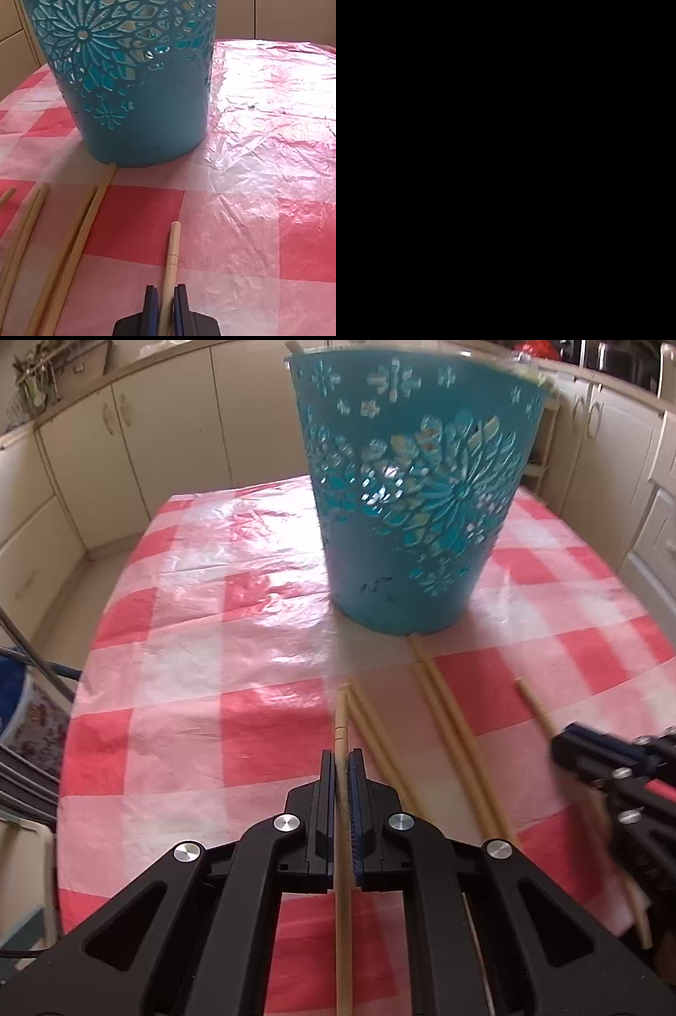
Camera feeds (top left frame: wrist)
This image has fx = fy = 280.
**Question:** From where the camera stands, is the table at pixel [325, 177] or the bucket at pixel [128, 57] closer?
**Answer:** The bucket is nearer the lens.

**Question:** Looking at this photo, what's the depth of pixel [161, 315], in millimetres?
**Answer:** It's roughly 112 mm from the lens.

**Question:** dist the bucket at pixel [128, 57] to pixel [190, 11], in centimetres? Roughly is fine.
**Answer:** I'd say 4 cm.

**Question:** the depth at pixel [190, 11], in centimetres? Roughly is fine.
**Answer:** 14 cm from the camera.

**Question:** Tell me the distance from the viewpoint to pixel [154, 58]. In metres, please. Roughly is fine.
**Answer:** Approximately 0.15 m.

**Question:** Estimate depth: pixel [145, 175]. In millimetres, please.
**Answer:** The depth is 189 mm.

